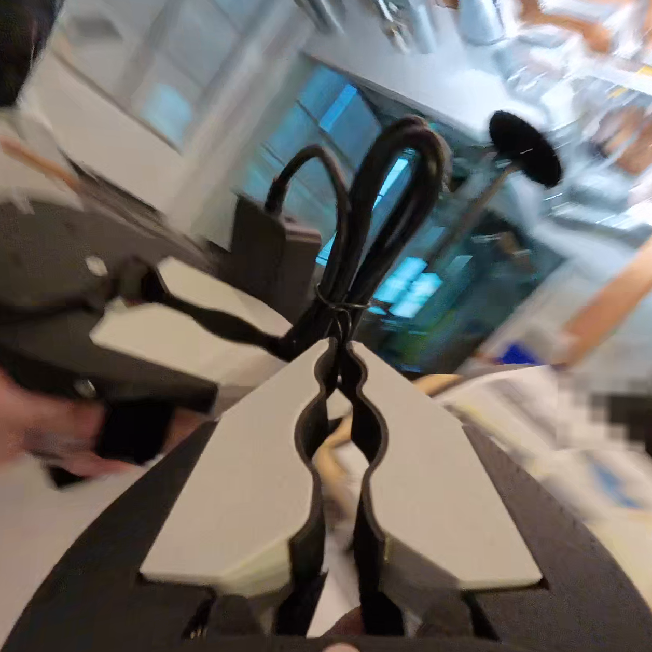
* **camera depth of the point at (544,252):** 4.376 metres
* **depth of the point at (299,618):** 0.392 metres
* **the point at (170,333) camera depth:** 0.145 metres
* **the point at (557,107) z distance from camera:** 2.852 metres
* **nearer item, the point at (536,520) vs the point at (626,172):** the point at (536,520)
